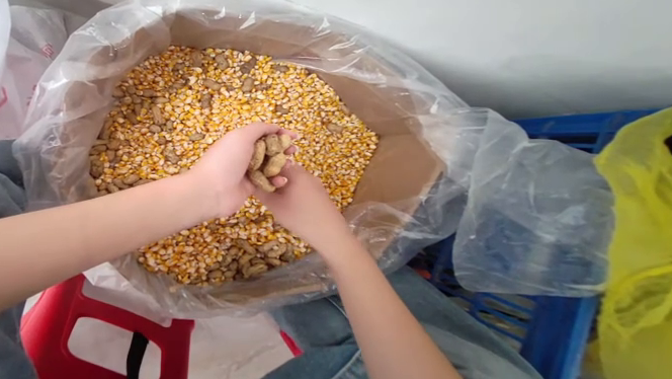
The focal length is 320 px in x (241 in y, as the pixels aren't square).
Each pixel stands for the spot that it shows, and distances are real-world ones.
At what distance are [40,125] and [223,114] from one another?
0.24m

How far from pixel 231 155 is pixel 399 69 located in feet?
1.03

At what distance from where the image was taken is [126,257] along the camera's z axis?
1.100 ft

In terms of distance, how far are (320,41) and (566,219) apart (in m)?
0.36

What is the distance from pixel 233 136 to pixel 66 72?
203mm

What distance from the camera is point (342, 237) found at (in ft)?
0.95

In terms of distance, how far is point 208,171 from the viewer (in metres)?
0.20

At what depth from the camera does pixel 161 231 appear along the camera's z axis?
0.586ft

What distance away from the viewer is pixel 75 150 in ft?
0.88

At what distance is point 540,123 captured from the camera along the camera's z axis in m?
0.55

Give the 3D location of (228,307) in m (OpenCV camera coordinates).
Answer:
(-0.123, 0.184, 0.392)

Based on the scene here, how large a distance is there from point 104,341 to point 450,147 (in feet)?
2.40

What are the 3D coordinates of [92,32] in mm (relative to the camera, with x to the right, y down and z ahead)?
(-232, -212, 237)

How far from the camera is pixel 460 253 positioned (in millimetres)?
433

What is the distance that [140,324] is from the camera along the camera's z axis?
532 millimetres

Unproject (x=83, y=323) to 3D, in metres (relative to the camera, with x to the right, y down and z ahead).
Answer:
(-0.486, 0.376, 0.579)

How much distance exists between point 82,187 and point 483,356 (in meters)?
0.42

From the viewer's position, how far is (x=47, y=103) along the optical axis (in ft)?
0.75
